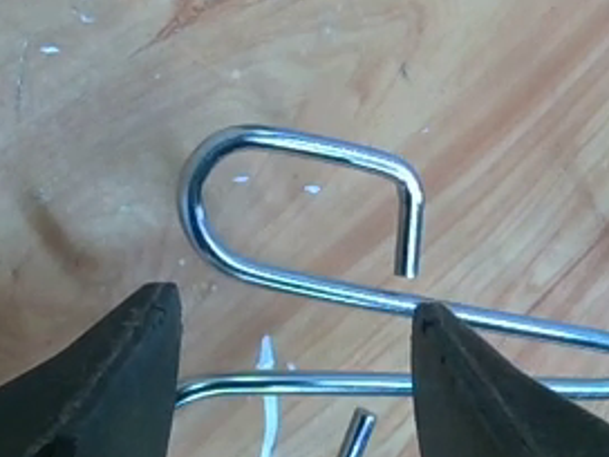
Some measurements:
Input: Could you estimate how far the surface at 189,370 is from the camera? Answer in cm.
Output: 21
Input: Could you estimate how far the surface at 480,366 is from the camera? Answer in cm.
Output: 11
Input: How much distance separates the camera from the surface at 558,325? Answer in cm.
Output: 28
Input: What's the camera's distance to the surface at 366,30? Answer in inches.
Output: 9
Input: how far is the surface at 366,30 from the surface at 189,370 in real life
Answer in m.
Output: 0.10
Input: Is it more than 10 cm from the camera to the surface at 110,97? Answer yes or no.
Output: Yes.
